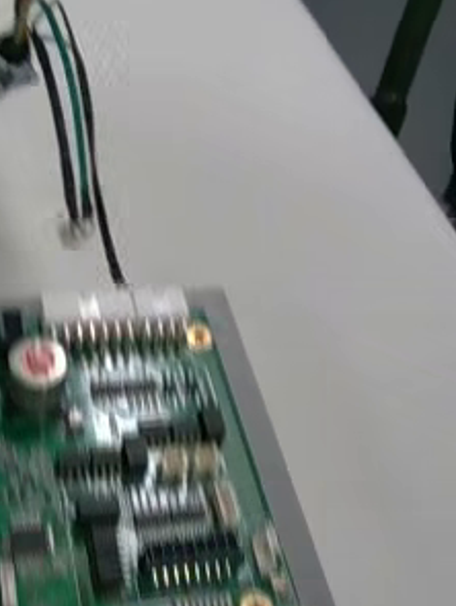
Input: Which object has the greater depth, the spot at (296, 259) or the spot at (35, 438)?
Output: Looks like the spot at (296, 259).
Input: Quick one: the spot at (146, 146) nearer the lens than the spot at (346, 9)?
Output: yes
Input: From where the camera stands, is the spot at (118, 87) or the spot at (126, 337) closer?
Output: The spot at (126, 337).
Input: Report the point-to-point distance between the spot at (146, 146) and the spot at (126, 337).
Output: Around 37.7 cm, point to point.
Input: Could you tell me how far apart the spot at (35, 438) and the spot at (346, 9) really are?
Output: I get 274.4 cm.
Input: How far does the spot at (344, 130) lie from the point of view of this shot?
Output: Close to 70.0 cm.
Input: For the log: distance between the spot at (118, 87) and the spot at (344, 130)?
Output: Best guess: 19.3 cm.
